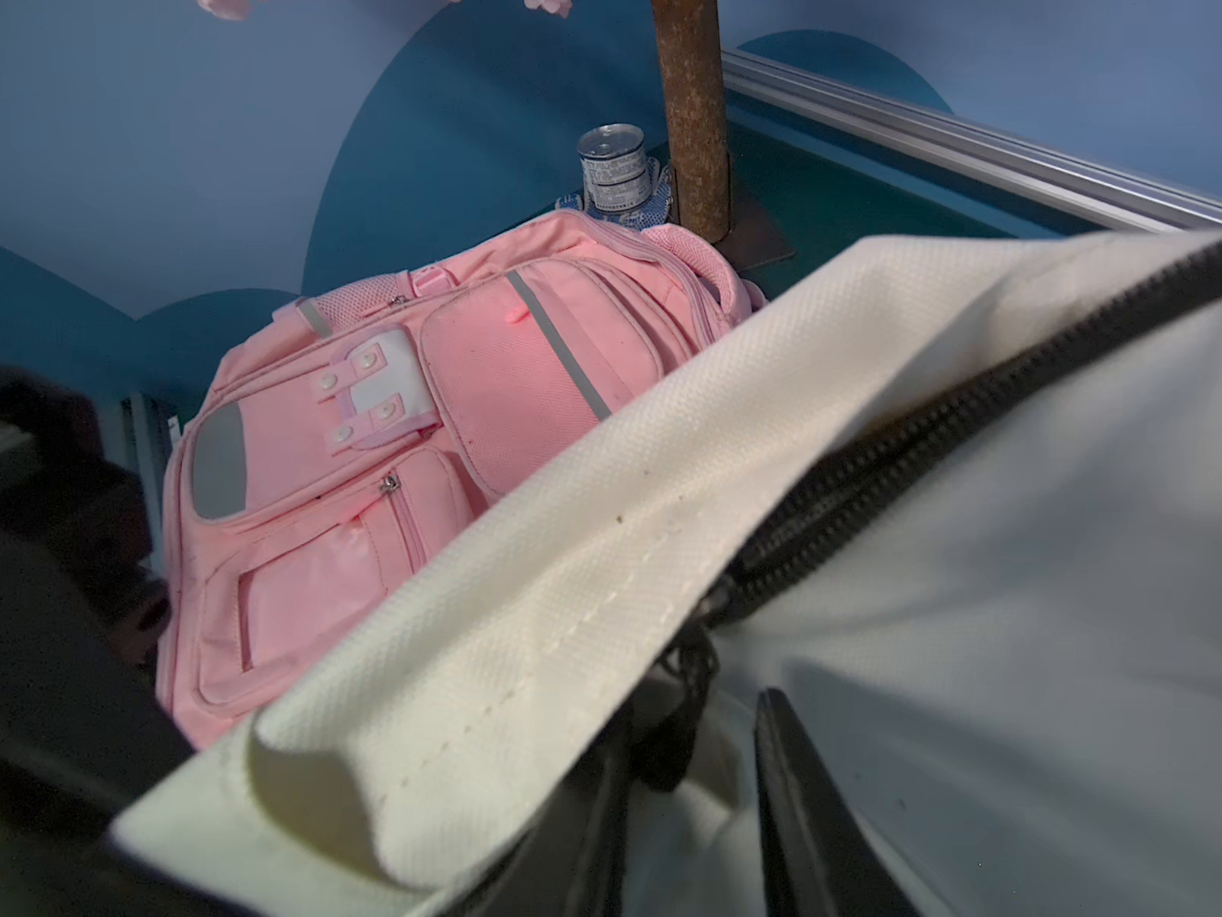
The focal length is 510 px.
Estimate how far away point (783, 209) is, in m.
0.590
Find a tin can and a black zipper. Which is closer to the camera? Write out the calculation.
Tin can: pixel (614, 157), depth ~ 56.8 cm
Black zipper: pixel (945, 422), depth ~ 9.7 cm
Compare the depths: 9.7 < 56.8
Answer: black zipper
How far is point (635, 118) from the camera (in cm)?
68.9
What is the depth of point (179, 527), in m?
0.392
